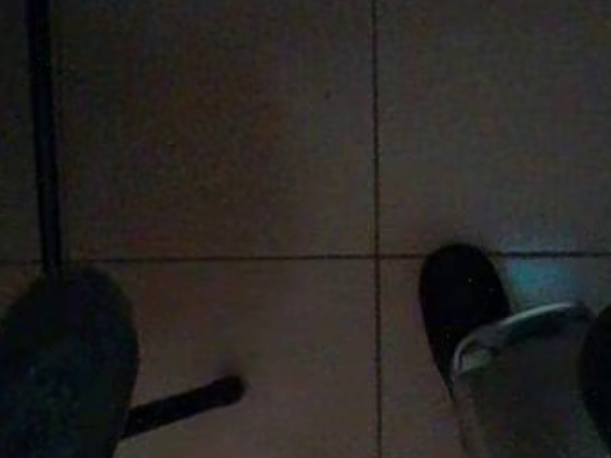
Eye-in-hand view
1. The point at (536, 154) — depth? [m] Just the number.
0.622
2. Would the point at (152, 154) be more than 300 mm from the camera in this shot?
yes
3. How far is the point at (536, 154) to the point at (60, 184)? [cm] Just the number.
43.3
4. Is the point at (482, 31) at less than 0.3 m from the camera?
no
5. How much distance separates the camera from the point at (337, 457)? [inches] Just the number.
26.3
